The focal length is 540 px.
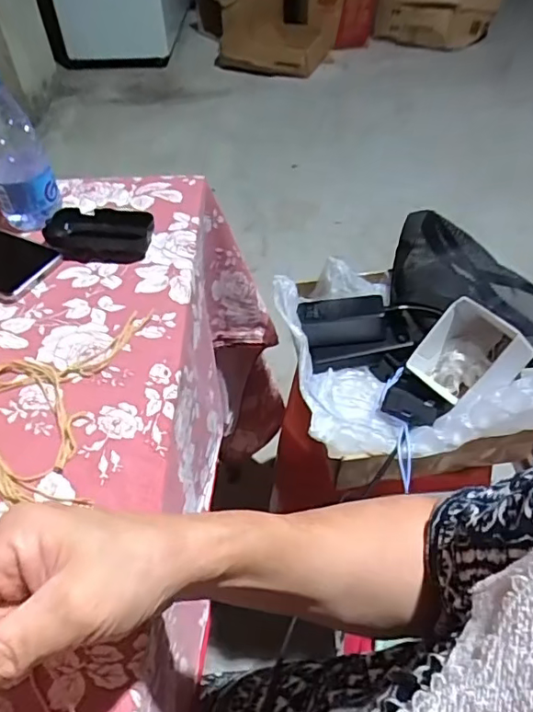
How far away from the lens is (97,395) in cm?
44.4

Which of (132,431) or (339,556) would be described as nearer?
(339,556)

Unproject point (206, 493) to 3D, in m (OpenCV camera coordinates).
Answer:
(-0.069, 0.156, 0.619)

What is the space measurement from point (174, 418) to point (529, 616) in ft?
0.94

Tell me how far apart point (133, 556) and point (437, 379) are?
59.3cm

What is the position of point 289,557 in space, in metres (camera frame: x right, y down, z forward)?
(0.013, 0.111, 0.299)

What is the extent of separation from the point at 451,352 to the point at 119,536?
59.0 cm

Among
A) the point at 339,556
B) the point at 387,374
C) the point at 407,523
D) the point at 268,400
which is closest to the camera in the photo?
the point at 339,556

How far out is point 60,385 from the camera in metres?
0.45

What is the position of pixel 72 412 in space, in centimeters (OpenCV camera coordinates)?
(-15.3, 4.5, 42.8)

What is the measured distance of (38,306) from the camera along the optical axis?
523 mm

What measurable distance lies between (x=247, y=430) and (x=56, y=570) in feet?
2.78

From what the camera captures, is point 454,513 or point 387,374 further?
point 387,374

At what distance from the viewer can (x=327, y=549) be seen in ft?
1.05

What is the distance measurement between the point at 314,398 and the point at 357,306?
18.2 cm

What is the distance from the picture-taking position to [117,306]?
0.52m

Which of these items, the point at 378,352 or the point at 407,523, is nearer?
the point at 407,523

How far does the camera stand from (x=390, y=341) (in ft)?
2.63

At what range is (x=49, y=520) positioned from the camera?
0.24 metres

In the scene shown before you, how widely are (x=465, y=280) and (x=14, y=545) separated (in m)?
0.74

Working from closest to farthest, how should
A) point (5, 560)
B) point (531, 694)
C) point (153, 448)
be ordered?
point (531, 694) < point (5, 560) < point (153, 448)

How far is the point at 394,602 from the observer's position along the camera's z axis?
1.118 feet

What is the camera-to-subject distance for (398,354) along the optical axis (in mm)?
792
